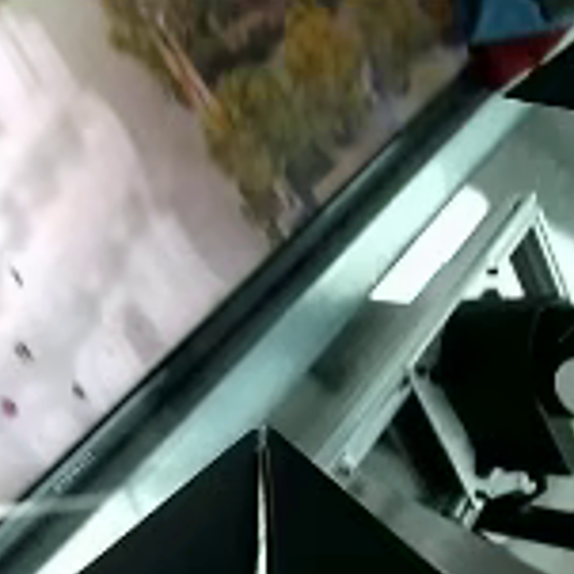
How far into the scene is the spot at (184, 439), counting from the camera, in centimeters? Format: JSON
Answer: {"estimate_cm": 51.7}
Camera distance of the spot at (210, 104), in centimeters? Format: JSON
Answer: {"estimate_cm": 54.0}
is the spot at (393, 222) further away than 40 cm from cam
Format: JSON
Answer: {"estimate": true}
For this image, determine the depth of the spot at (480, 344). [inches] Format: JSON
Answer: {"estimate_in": 25.9}
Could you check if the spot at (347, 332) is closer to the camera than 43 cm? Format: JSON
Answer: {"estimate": false}
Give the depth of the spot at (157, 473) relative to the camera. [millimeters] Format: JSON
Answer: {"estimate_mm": 502}
